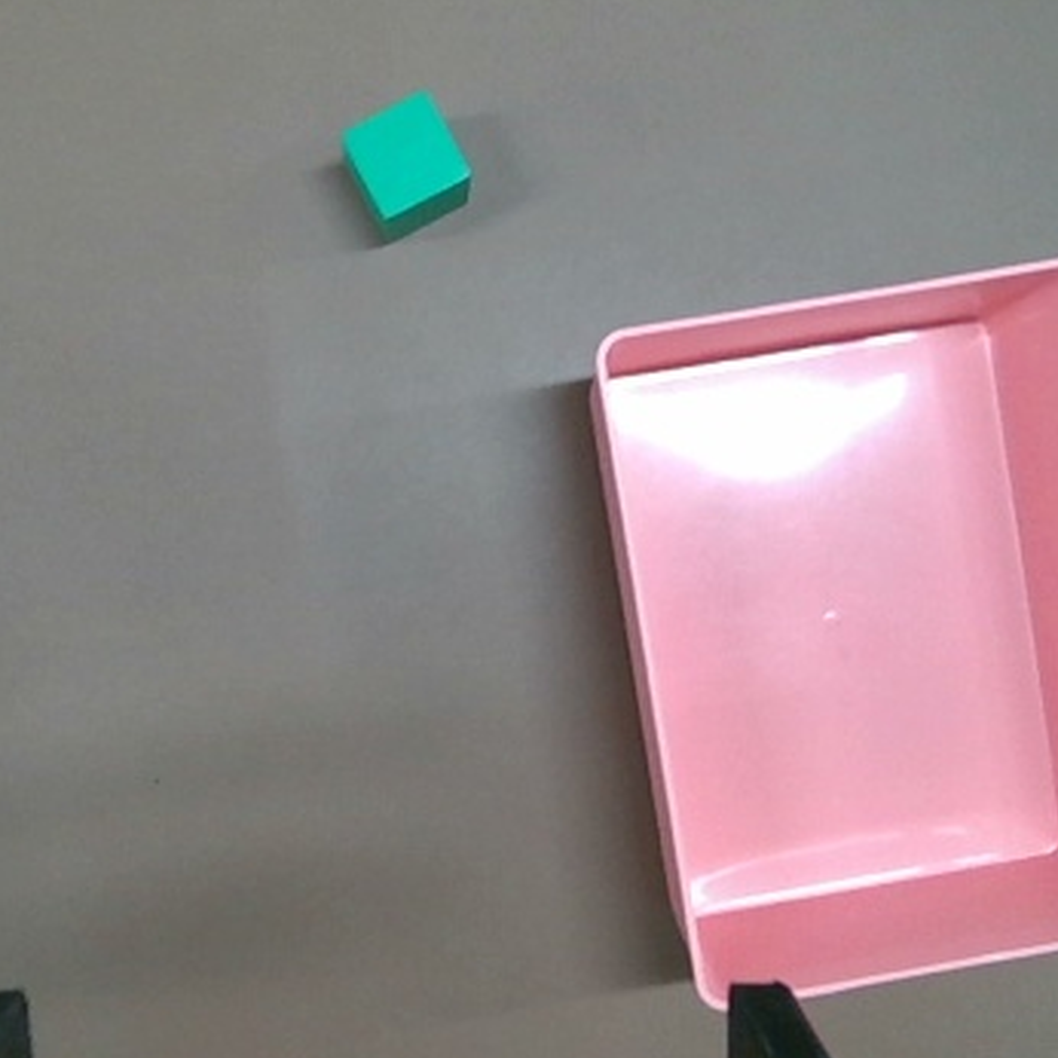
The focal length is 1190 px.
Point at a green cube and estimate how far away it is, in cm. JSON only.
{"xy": [414, 178], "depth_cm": 58.8}
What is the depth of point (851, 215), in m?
0.638
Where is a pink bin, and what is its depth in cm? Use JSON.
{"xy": [876, 493], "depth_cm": 64.4}
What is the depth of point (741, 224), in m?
0.637
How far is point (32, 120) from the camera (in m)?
0.628
